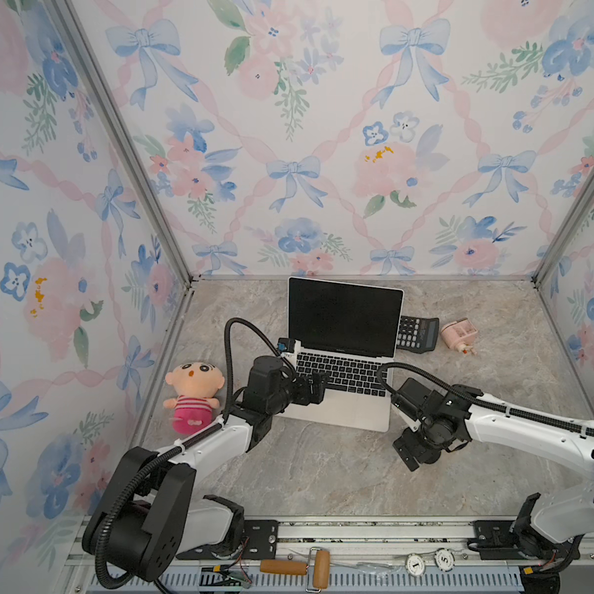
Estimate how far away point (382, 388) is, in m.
0.962
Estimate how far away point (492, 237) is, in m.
1.150
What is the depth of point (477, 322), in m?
1.118
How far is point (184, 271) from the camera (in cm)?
121.4
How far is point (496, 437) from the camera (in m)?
0.550
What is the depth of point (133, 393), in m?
0.970
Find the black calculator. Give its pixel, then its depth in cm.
(413, 333), 106.1 cm
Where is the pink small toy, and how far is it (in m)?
(461, 333), 1.024 m
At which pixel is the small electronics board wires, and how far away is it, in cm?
(233, 572), 72.9 cm
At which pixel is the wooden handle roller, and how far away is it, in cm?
(318, 562), 71.5 cm
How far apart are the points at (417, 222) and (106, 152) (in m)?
0.815
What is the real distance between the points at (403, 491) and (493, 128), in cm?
87.8
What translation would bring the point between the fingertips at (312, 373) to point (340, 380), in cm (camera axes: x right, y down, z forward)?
6.9, 3.1, 8.2
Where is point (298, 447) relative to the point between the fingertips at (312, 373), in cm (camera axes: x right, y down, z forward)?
-3.2, 17.3, -1.6
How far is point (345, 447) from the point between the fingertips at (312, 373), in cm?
19.2
